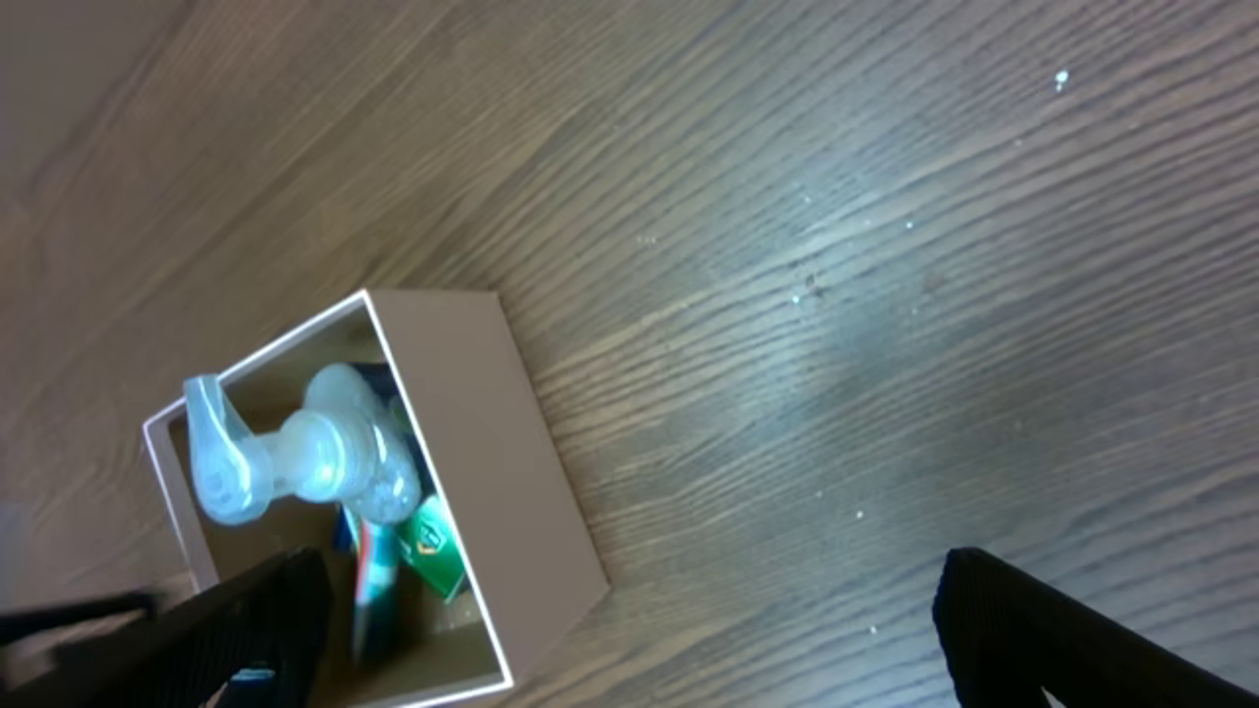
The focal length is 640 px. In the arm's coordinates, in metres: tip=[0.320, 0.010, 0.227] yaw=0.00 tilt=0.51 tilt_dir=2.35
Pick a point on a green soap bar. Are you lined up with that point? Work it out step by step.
Green soap bar: pixel (425, 533)
Where the gripper would land: (802, 390)
Gap right in the picture ≈ -0.208 m
Gap up in the picture ≈ -0.092 m
Picture right, in the arm's axes = (cos(yaw), sin(yaw)) = (cos(0.00), sin(0.00)) = (1.000, 0.000)
Picture up, in the arm's axes = (-sin(yaw), cos(yaw)) = (0.000, 1.000)
Move = gap right * picture right + gap up * picture up = -0.208 * (1.000, 0.000) + (-0.092) * (0.000, 1.000) = (-0.208, -0.092) m
Target = tip + move = (0.320, 0.010) + (-0.208, -0.092) = (0.112, -0.082) m
Length of the move = sqrt((-0.208)^2 + (-0.092)^2) = 0.227 m
Lined up (within 0.02 m)? 0.227 >= 0.02, so no
